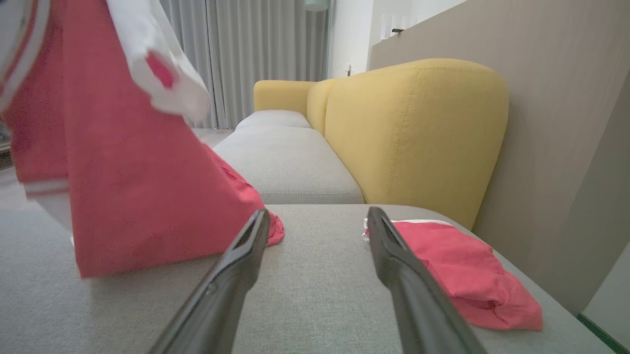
Prompt: depth of pixel <308, 243>
Response: around 0.359m

Prompt: distance from camera to pixel <517, 28>?
Response: around 0.589m

Prompt: does pixel <334, 187> exceed 0.3m in distance from the camera
(yes/no)
Response: yes

Prompt: What's the camera's distance to pixel <182, 264>?
Response: around 0.296m

